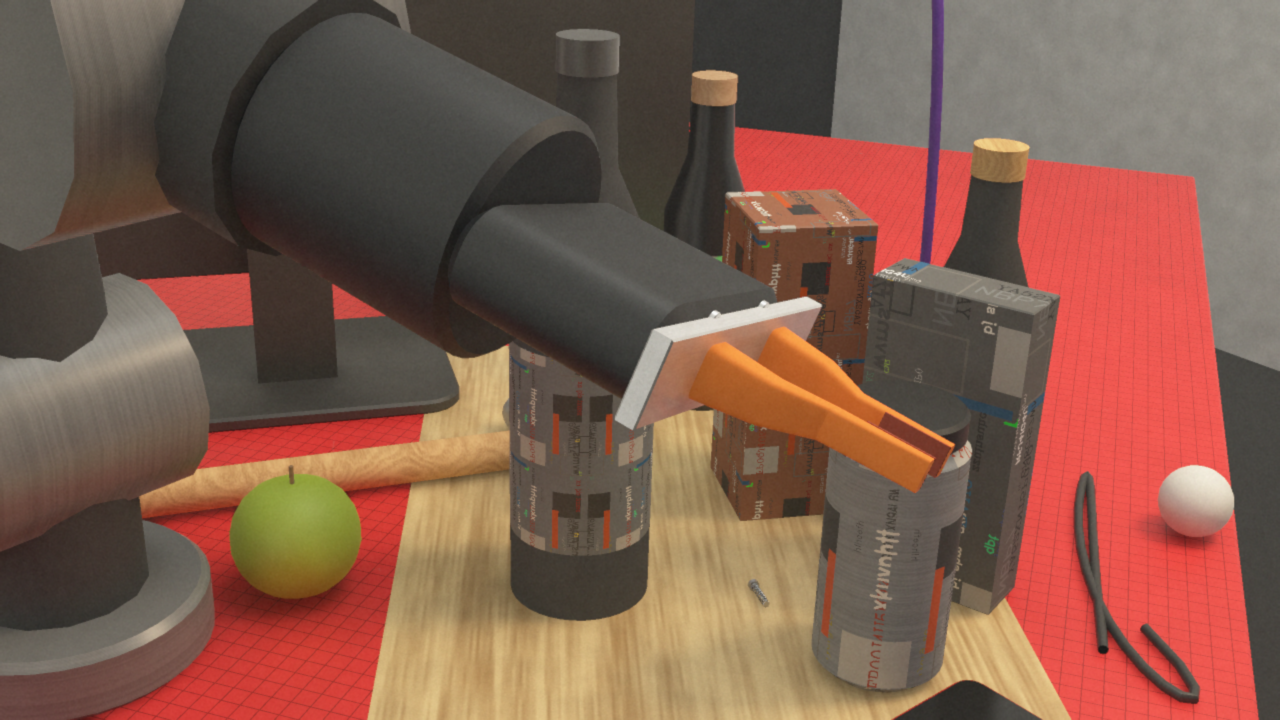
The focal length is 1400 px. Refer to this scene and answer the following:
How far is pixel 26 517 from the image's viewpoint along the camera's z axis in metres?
0.62

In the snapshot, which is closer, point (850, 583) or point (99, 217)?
point (99, 217)

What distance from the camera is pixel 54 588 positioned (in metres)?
0.66

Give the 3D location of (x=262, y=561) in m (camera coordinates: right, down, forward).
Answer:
(-0.195, 0.104, 0.724)

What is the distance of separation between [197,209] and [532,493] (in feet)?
1.14

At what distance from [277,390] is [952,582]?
50.7cm

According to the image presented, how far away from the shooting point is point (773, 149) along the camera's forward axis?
5.488 ft

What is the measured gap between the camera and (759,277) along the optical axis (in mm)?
785

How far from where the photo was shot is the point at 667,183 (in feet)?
3.41

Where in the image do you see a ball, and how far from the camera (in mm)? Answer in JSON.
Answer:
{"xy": [1196, 501], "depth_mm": 824}

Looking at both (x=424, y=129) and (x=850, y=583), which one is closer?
(x=424, y=129)

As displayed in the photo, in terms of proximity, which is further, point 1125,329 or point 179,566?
point 1125,329

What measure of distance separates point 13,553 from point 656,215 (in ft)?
1.77

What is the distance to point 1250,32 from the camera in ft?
9.99

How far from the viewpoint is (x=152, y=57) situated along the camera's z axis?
0.38 meters

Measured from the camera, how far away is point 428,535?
2.693ft

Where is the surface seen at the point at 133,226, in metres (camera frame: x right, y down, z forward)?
(-0.342, -0.090, 0.947)

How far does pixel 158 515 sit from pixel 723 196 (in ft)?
1.34
